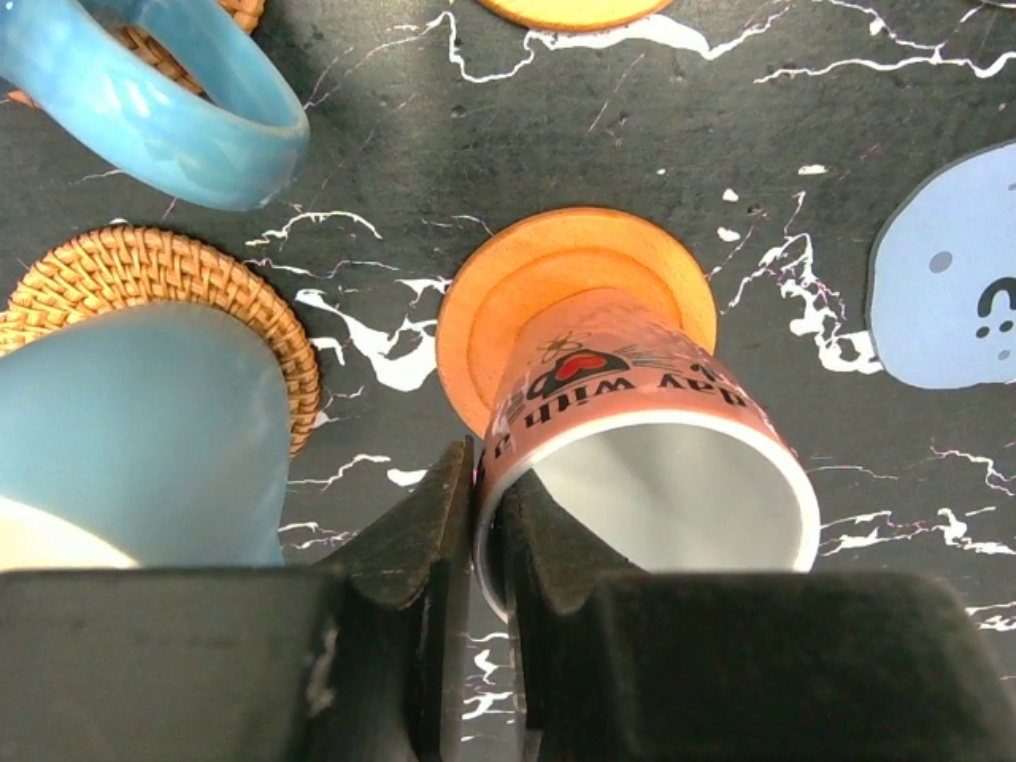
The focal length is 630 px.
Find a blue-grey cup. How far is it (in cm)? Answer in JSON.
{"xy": [227, 151], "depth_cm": 8.6}
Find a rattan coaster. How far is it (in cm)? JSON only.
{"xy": [111, 269], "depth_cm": 18.4}
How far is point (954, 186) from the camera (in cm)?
18.1
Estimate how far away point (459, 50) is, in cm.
16.2
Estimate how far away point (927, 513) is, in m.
0.248
